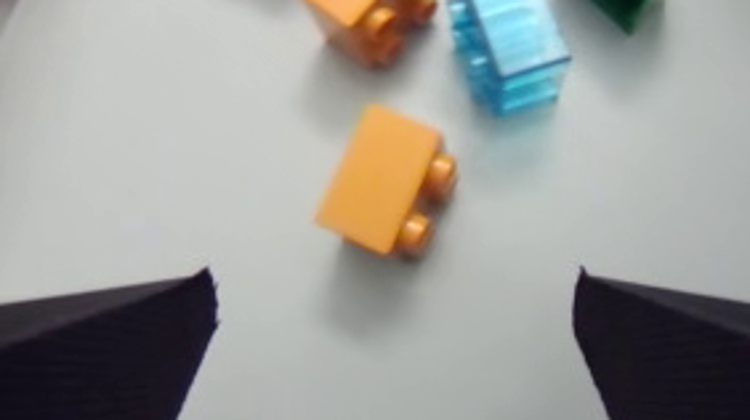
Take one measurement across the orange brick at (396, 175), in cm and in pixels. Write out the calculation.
Real size ≈ 3.1 cm
Opposite edges: (364, 245), (422, 122)
Size in pixels = √((422 - 364)² + (245 - 122)²) = 136 px
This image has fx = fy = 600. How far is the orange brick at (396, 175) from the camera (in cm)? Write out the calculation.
Distance = focal length × real size / size in pixels = 600 × 3.1 / 136 = 13.7 cm
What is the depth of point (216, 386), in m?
0.160
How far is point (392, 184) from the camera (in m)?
0.137
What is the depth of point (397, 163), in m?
0.138
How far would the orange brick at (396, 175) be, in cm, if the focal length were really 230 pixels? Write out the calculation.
Distance = focal length × real size / size in pixels = 230 × 3.1 / 136 = 5.2 cm
